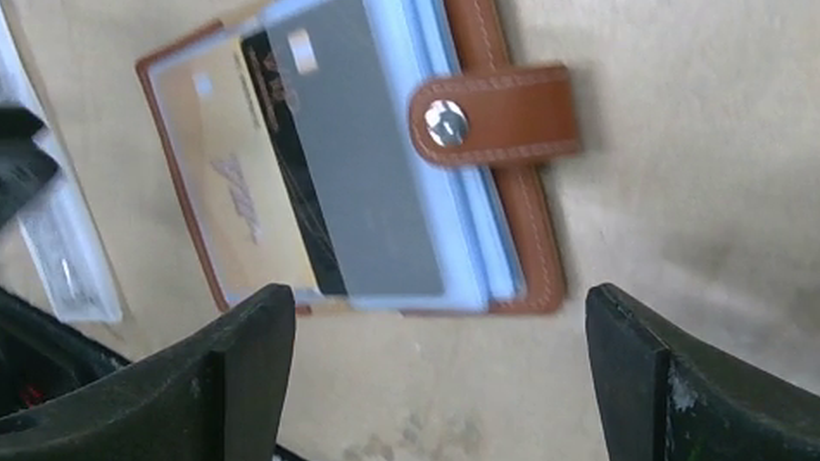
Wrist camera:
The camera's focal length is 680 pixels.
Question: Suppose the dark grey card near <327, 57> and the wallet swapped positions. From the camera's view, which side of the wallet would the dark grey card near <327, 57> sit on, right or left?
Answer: Right.

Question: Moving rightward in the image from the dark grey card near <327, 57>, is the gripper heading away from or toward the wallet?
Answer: Toward.

